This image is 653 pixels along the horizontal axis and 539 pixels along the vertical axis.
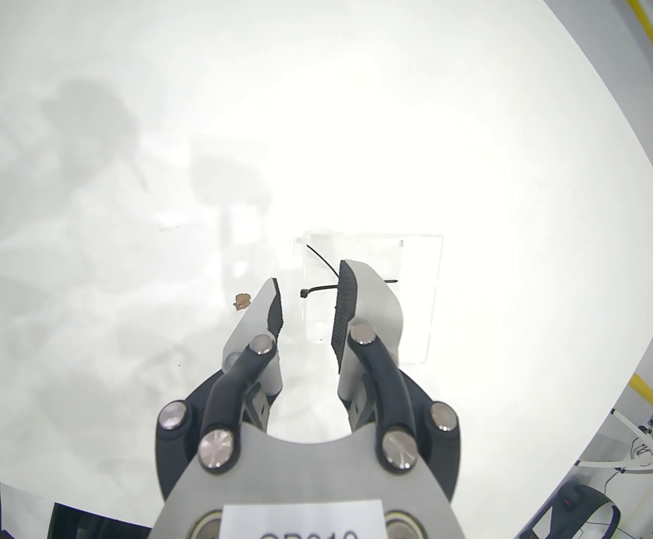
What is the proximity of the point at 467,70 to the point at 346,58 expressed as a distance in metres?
0.109

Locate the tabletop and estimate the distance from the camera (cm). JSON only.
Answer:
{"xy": [459, 127], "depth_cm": 19.7}

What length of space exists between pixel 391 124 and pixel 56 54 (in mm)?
226

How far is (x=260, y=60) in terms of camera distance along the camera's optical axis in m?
0.159

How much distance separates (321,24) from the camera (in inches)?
6.34

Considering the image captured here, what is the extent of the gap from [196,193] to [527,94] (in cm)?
30.5

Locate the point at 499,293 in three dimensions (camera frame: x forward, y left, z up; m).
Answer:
(0.239, -0.192, -0.024)

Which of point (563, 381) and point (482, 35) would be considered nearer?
point (482, 35)

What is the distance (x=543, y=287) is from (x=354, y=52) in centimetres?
29.5

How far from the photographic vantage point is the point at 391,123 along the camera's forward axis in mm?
185

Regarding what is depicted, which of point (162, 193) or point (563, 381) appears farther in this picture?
point (563, 381)

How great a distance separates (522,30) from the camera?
0.190 meters

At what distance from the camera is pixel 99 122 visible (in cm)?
14.9

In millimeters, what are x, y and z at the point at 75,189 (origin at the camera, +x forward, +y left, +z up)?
(154, 150, 52)

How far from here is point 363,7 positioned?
0.537 ft

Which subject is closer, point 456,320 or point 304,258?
point 304,258

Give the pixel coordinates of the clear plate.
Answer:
(425, 305)

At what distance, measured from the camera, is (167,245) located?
17.1cm

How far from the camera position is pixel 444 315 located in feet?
0.755
